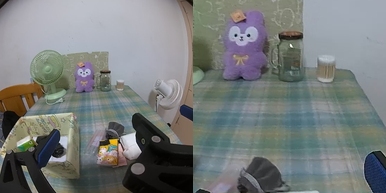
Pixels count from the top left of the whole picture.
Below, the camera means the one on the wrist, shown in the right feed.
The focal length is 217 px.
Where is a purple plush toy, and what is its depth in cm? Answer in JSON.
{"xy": [243, 51], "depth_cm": 63.6}
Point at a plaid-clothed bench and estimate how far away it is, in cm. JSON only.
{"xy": [276, 116], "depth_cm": 47.7}
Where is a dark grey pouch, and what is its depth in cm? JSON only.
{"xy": [260, 174], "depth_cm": 27.7}
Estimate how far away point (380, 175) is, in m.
0.090
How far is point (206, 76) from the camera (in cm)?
71.3
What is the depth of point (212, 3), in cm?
67.5
